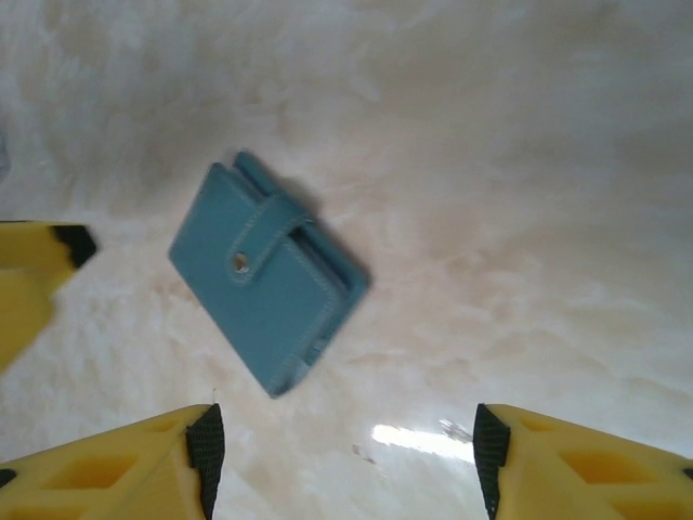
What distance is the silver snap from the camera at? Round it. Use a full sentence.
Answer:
Looking through the camera, the silver snap is about 21 cm away.
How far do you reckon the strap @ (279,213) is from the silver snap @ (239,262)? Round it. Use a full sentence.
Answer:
Going straight from the strap @ (279,213) to the silver snap @ (239,262) covers 3 cm.
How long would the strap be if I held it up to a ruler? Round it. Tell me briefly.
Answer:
Physically, the strap is about 5 cm in length.
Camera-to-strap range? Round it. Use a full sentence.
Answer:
The distance from the camera to the strap comes out to 19 cm.
